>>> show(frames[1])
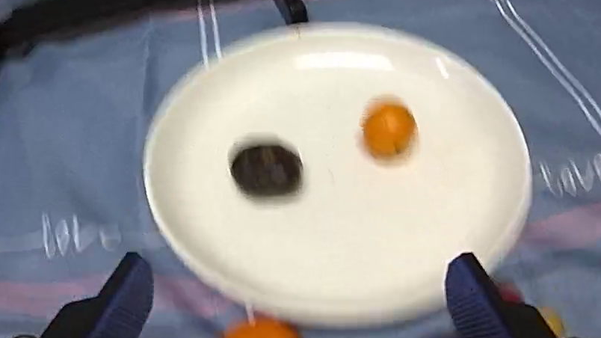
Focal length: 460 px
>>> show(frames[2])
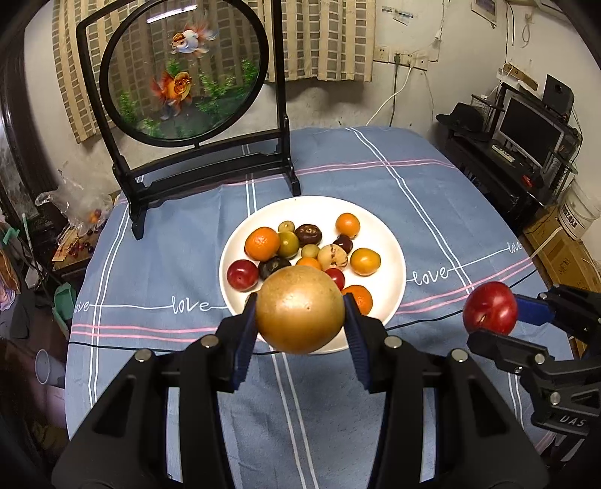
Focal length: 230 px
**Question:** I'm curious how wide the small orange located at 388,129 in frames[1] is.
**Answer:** About 3.9 cm.

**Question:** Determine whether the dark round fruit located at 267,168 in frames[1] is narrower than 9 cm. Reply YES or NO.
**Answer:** YES.

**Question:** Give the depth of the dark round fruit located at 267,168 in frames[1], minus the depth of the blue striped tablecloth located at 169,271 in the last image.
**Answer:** -4.4 cm.

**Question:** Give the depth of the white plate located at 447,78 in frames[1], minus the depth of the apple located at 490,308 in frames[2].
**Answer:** 25.4 cm.

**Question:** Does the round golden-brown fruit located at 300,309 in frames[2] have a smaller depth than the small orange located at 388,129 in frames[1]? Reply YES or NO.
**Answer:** YES.

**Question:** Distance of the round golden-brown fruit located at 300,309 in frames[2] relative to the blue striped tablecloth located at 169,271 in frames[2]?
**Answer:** About 31.6 cm.

